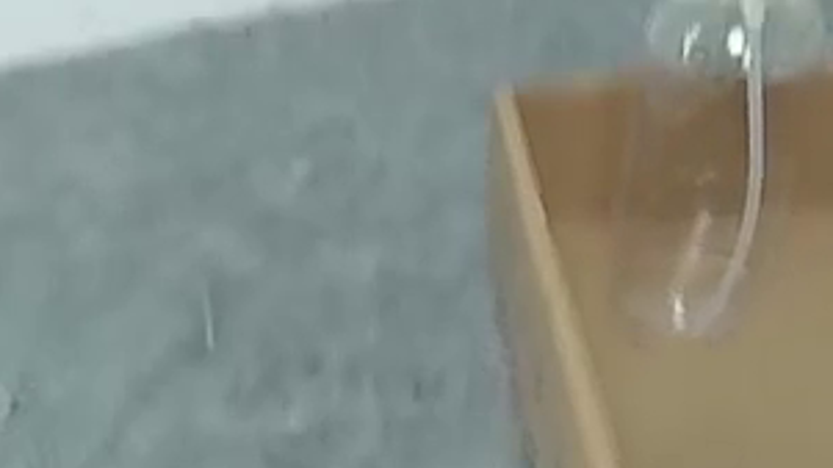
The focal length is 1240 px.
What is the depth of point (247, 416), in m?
0.298
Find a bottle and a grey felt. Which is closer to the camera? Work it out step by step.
Bottle: pixel (734, 26), depth ≈ 26.3 cm
Grey felt: pixel (101, 308), depth ≈ 33.1 cm
Compare the depths: 26.3 < 33.1
Closer: bottle
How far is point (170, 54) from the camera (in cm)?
42.1
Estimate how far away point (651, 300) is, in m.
0.312
